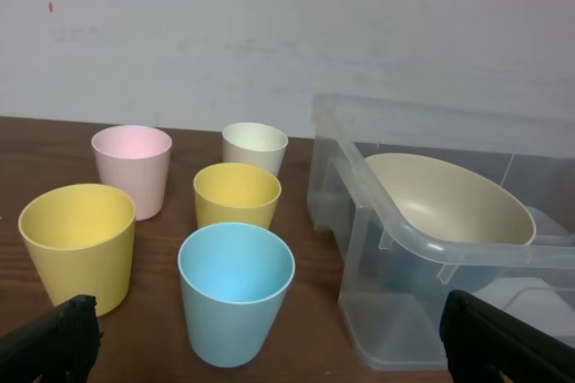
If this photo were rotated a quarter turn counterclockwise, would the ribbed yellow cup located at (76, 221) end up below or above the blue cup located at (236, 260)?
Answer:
Below.
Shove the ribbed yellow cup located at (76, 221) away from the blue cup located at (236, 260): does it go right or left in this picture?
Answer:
Left.
